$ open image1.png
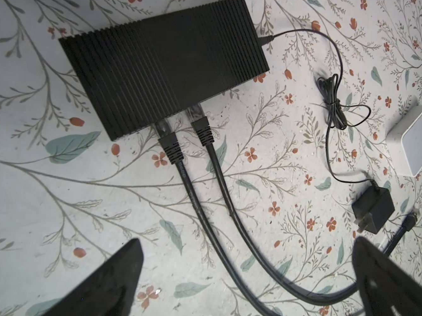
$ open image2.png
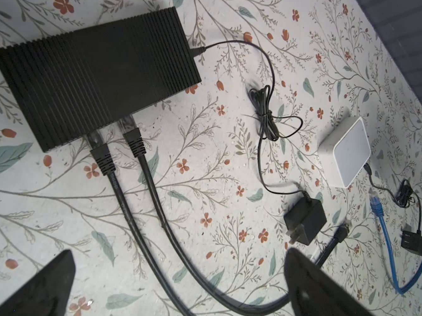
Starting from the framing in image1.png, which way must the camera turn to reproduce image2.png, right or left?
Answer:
right
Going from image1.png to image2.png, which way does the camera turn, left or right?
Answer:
right
